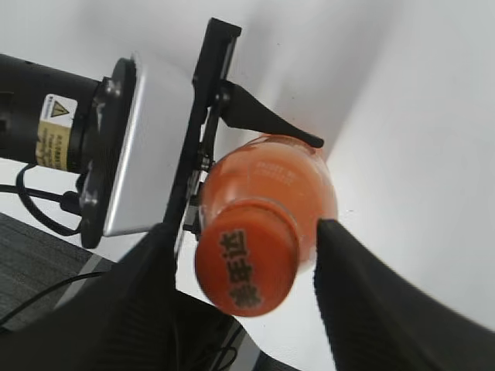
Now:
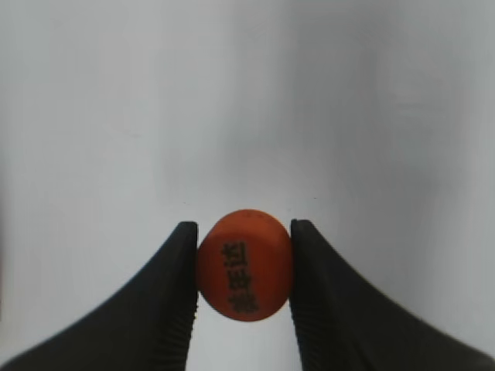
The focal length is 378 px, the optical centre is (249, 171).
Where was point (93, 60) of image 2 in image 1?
[456, 48]
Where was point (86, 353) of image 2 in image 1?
on the gripper
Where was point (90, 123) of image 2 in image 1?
[437, 85]
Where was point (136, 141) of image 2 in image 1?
[461, 105]
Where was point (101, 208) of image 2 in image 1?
[420, 137]
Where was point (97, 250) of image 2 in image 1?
[405, 160]
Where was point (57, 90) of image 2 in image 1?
[425, 58]
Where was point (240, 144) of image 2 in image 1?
out of view
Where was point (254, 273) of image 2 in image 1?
moved
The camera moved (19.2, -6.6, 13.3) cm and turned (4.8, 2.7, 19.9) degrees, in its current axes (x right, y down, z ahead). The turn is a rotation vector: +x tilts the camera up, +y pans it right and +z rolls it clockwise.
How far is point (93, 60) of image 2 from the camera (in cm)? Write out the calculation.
Match in image 1: (456, 48)
Lens distortion: small
Corrected for the turn = (456, 48) rotated by (-4.8, -2.7, -19.9) degrees = (382, 27)
Disparity in x = 382 − 93 = 289 px
Pixels from centre = 382 − 249 = 133 px
Depth = (focal length × move right − pixels from centre × move ahead) / disparity = (378 × 19.2 − 133 × 13.3) / 289 = (7257.6 − 1768.9) / 289 = 5488.7 / 289 = 19.0 cm
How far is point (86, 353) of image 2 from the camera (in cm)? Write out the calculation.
Match in image 1: it moves with the camera, so can't triangulate
Depth by eye ≈ 5.9 cm
